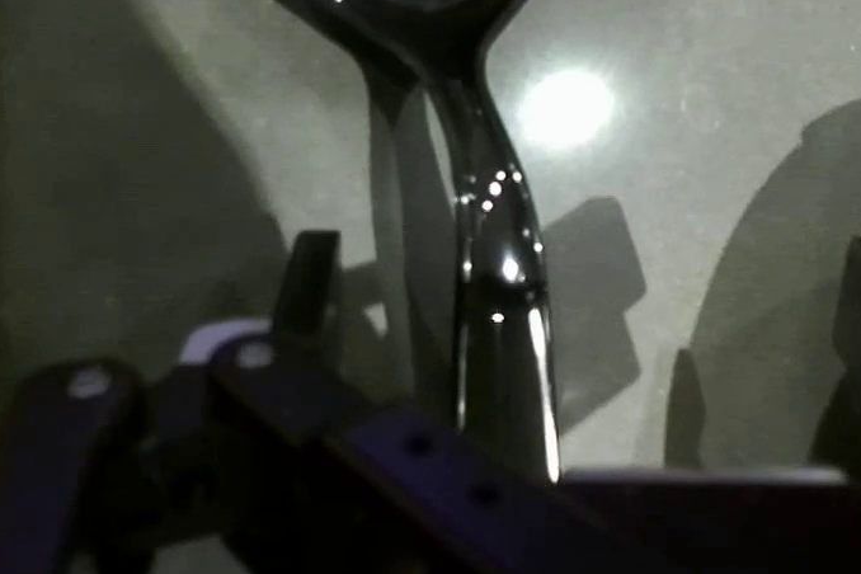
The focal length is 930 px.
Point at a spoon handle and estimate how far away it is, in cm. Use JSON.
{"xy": [504, 332], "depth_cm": 16.3}
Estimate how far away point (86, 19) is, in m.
0.167
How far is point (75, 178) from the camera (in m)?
0.161
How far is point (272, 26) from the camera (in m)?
0.180
